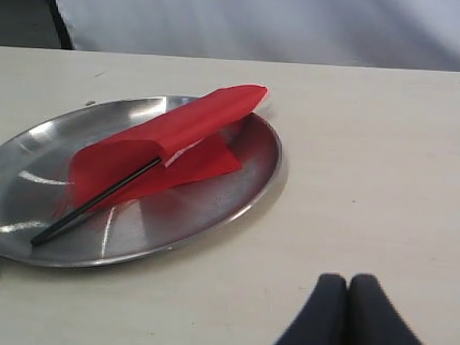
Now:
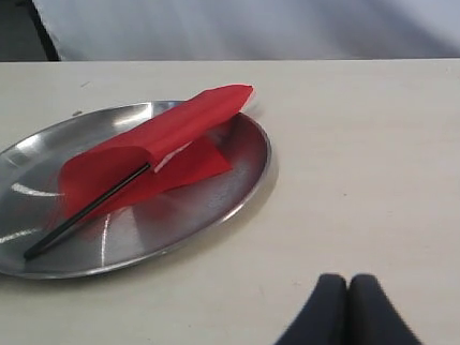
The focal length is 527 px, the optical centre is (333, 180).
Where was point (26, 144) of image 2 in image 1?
[39, 130]
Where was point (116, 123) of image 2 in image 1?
[129, 116]
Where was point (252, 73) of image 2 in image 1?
[267, 74]
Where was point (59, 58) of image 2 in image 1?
[73, 46]
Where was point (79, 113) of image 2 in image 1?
[93, 103]
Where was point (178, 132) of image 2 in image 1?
[191, 128]
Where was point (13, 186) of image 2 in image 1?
[21, 173]
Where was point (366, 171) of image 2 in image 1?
[375, 179]
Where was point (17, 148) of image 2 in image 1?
[30, 134]
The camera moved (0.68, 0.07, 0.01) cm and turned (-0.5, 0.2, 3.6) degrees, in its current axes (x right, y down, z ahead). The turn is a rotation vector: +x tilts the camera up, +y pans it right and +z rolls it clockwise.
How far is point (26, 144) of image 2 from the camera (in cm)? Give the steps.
Match in image 1: (39, 130)
Lens distortion: small
Without the rotation = (39, 130) rotated by (0.5, -0.2, -3.6) degrees = (34, 144)
Parallax in x = 34 - 26 = 8 px, too small to triangulate
Depth by eye: about 52.2 cm
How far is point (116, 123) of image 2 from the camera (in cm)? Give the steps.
Match in image 1: (129, 116)
Lens distortion: small
Without the rotation = (129, 116) rotated by (0.5, -0.2, -3.6) degrees = (123, 124)
Parallax in x = 123 - 116 = 7 px, too small to triangulate
Depth by eye: about 56.1 cm
